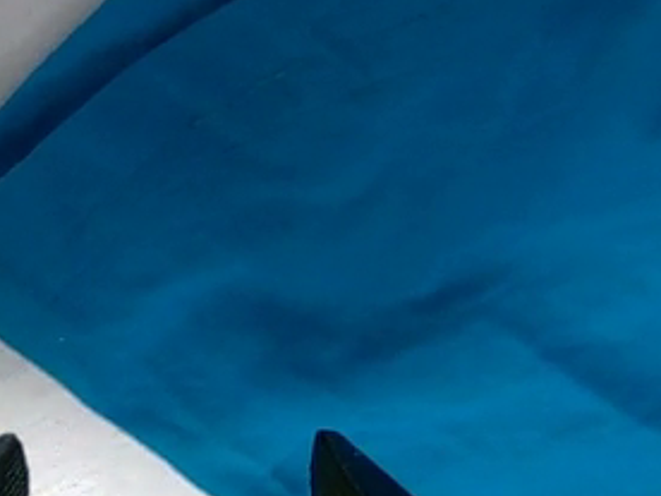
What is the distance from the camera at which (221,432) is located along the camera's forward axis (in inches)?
6.47

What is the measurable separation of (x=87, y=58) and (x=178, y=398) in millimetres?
63

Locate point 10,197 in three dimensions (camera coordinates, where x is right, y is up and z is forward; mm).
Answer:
(-47, 8, 131)

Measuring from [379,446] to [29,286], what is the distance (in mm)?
71

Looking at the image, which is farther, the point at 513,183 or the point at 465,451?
the point at 465,451

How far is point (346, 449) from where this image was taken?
0.450ft

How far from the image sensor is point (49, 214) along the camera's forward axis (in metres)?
0.134

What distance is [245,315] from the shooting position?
5.96 inches

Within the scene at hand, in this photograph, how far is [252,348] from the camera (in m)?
0.155

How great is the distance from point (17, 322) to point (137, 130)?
0.040 meters

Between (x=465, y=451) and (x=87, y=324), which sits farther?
(x=465, y=451)

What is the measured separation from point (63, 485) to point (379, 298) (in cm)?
6.9

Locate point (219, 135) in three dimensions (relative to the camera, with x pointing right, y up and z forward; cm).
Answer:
(-1.6, 1.6, 13.2)

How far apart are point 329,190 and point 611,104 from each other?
0.041 meters

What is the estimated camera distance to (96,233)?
0.137 metres

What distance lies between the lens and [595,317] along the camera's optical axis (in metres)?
0.162

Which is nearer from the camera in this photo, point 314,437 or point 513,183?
point 513,183

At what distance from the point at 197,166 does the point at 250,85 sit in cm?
1.4

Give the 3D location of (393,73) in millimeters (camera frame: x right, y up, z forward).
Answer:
(8, 23, 131)

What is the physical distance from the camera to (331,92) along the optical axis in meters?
0.132

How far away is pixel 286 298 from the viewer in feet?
0.494
